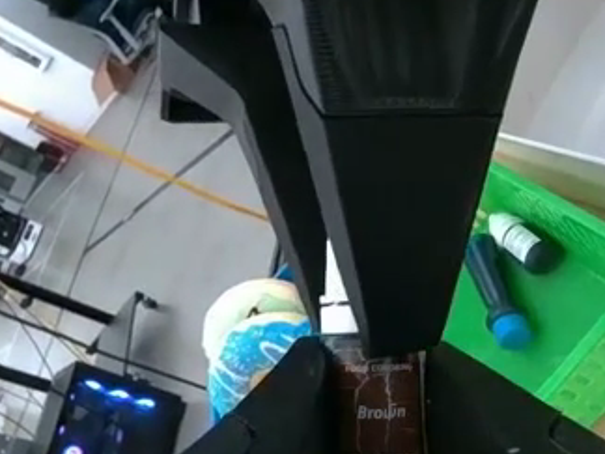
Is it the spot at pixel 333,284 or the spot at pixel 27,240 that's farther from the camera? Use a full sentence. Comparing how far the spot at pixel 333,284 and the spot at pixel 27,240 are from the camera, the farther is the spot at pixel 27,240.
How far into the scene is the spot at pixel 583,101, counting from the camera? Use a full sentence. The spot at pixel 583,101 appears at a camera distance of 320 mm.
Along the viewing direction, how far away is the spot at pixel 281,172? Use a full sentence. In camera coordinates, the spot at pixel 281,172 has a depth of 118 mm.
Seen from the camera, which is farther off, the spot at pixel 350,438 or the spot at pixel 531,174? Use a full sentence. For the spot at pixel 350,438 versus the spot at pixel 531,174, the deeper object is the spot at pixel 531,174.
